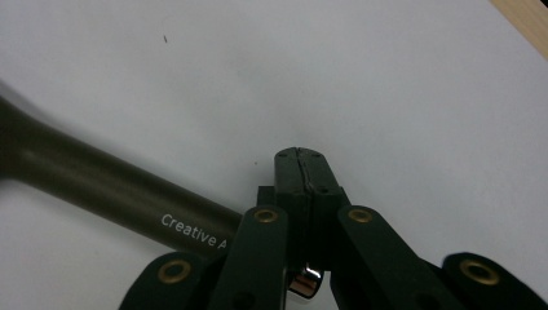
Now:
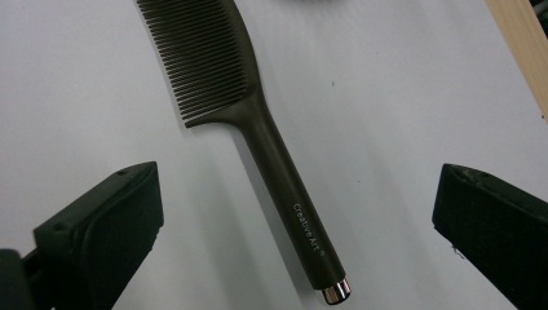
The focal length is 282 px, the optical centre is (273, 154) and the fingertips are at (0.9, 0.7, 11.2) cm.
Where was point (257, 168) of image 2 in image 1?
[65, 201]
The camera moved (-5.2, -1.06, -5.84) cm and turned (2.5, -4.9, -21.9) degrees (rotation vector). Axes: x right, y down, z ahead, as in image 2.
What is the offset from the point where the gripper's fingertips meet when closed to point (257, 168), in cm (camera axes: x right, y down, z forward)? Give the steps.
Same point in image 1: (65, 201)
Lens distortion: small
Without the rotation = (65, 201) rotated by (-2.5, 4.9, 21.9) degrees = (95, 138)
Parallax in x = 95 - 257 = -162 px
Pixels from centre = 95 - 273 = -178 px
Depth = (focal length · move right - pixels from centre · move ahead) / parallax = (282 · (-5.2) - (-178) · (-5.84)) / (-162) = (-1466.4 - 1039.52) / (-162) = -2505.92 / (-162) = 15.5 cm
Right of the camera = (x - centre x) · depth / focal length = (257 - 273) · 15.5 / 282 = -0.9 cm
Down from the camera = (y - centre y) · depth / focal length = (168 - 154) · 15.5 / 282 = 0.8 cm
Offset = (right, down, depth) - fingertips = (-0.9, 0.8, 15.5) - (0.9, 0.7, 11.2) = (-1.8, 0.1, 4.3) cm
Between the fingers? no
